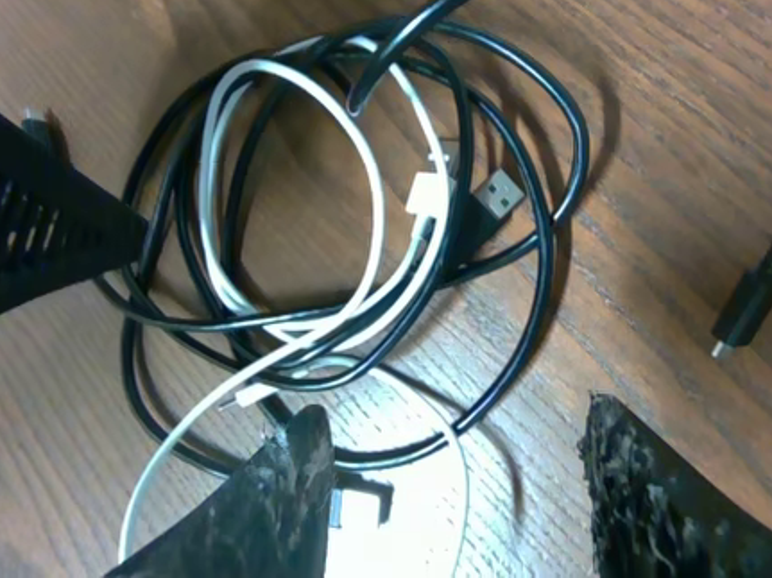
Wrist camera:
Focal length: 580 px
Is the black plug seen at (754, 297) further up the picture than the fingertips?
yes
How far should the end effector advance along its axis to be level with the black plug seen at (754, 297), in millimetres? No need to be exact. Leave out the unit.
73
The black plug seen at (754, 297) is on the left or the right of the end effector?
right
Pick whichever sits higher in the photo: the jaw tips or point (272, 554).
the jaw tips
